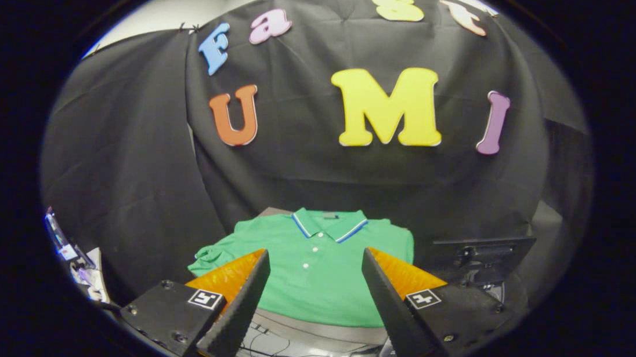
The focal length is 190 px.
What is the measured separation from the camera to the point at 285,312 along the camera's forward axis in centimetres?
18.2

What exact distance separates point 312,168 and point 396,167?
0.354 metres

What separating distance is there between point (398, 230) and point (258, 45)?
1035 millimetres

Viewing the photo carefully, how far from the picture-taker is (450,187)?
2.042 ft

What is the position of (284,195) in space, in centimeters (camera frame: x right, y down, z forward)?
(-16.7, 9.5, 92.3)

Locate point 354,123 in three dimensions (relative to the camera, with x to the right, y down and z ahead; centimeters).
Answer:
(13.8, -23.9, 66.5)

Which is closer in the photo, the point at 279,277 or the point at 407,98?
the point at 279,277

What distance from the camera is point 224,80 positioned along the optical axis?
0.784m

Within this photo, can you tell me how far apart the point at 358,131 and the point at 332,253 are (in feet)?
1.737

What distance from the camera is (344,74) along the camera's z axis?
23.38 inches

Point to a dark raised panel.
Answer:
(482, 255)

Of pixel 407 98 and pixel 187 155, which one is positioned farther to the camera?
pixel 187 155

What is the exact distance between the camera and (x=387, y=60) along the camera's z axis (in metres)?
0.510

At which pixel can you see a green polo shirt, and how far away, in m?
[314,269], 0.266 m

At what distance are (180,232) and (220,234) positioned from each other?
0.303 m

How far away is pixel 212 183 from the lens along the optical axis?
1.025m

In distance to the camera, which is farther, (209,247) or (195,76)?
(195,76)

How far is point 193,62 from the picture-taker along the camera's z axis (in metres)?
0.718

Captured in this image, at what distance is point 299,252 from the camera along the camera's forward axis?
12.06 inches
